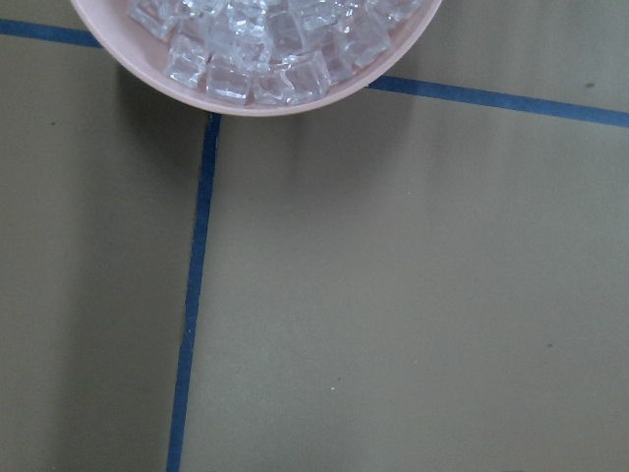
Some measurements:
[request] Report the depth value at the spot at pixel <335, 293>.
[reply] Roughly 33.9 cm.
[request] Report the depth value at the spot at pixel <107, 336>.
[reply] Roughly 33.7 cm.
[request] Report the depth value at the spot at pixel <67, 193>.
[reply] Roughly 32.5 cm.
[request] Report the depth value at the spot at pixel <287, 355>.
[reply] Roughly 34.3 cm.
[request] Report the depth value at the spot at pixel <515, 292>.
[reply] Roughly 34.3 cm.
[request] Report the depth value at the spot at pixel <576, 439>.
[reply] Roughly 35.7 cm.
